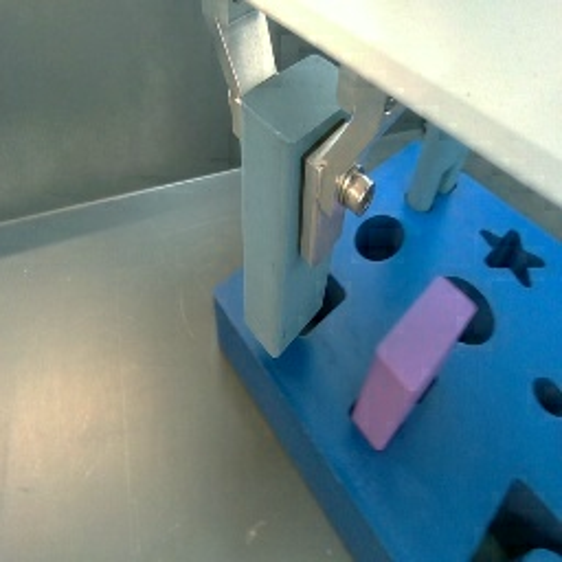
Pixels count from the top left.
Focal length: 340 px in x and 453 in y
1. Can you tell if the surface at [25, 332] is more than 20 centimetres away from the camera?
yes
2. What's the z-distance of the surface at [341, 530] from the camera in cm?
19.2 centimetres
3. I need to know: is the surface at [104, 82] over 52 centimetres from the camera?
no
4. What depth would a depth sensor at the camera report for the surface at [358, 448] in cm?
17.8 centimetres
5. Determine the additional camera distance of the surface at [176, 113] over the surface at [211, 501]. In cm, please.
12.4 centimetres
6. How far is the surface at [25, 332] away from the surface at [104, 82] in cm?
17.2 centimetres
